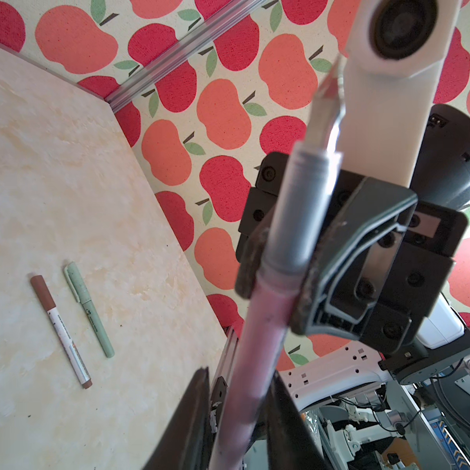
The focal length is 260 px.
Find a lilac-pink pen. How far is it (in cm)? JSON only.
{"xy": [314, 162], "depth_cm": 5.1}
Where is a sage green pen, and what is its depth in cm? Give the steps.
Pixel: (74, 276)
Endpoints: (67, 264), (111, 357)
Apparent size = sqrt((111 - 67)**2 + (357 - 264)**2) = 103 px
Real size ~ 13.6 cm
Depth = focal length * real size / apparent size = 260 * 13.6 / 103 = 34.3 cm
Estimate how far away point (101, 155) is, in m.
0.58
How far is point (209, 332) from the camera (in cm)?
67.9
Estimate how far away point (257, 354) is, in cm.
6.8
